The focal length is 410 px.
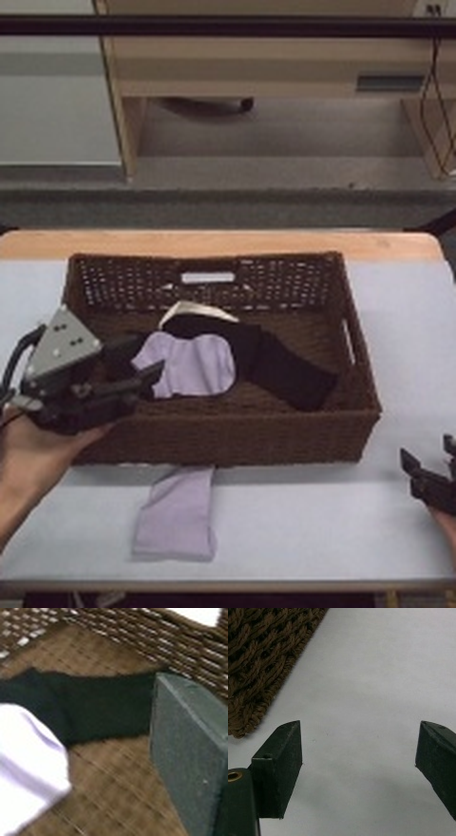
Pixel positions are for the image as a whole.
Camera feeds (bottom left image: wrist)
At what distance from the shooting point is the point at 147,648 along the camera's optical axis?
0.42 meters

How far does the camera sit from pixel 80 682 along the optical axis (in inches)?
15.21

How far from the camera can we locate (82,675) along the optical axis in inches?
16.05

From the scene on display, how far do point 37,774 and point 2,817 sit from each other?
39 mm

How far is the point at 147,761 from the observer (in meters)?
0.35

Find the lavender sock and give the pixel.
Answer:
[25, 774]

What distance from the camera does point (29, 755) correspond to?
0.31 m

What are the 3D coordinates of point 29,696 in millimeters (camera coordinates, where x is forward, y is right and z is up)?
(344, -72, 22)

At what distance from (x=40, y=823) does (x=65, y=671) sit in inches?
6.51

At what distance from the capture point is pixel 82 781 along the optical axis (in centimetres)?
32.5

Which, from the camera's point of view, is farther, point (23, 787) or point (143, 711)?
point (143, 711)

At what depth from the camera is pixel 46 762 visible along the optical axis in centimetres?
31.2

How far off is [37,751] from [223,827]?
0.24 meters

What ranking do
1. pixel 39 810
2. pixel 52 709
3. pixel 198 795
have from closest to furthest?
pixel 198 795
pixel 39 810
pixel 52 709

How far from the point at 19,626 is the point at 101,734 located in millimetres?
144

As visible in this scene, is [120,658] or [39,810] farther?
[120,658]

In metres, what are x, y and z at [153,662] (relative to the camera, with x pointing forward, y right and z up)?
(0.425, 0.037, 0.061)

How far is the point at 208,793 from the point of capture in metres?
0.08
